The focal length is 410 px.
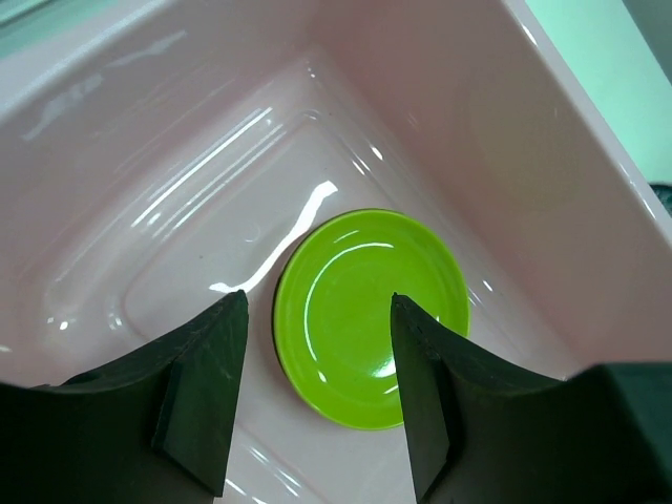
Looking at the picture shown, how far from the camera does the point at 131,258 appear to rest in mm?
259

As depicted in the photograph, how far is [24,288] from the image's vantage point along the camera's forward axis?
23.5 cm

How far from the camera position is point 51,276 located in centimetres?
24.1

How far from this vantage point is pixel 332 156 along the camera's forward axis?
0.315m

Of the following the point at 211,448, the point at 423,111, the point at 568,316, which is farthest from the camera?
the point at 568,316

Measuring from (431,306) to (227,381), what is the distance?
222 millimetres

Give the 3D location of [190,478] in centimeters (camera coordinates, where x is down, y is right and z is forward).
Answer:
(5.0, -3.3, 8.9)

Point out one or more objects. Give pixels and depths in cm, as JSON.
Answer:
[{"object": "pink plastic bin", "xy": [546, 158], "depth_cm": 25.4}, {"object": "lime green plate", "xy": [368, 316], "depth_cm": 30.1}]

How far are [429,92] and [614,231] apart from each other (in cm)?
14.8

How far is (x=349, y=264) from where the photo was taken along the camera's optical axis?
0.298 metres

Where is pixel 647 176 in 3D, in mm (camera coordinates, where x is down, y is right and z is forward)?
(-84, 342, 453)

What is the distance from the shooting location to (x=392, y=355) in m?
0.305

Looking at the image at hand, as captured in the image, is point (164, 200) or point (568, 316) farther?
point (568, 316)

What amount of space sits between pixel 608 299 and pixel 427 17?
0.755ft

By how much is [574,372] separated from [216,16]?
0.394m

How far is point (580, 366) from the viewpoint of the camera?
1.205 ft

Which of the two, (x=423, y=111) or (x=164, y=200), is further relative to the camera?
(x=423, y=111)

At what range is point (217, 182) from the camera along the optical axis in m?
0.283
